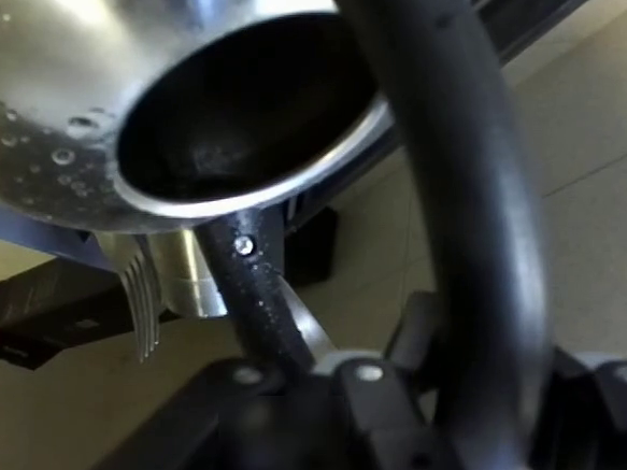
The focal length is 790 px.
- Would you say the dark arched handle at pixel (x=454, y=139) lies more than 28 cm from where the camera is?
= No
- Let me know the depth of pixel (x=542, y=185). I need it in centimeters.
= 46.8
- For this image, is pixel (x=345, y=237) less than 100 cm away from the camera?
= Yes
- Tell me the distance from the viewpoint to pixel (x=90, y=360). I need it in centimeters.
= 113.7
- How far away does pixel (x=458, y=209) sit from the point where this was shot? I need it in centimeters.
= 12.0
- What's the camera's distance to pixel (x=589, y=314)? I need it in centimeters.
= 40.2
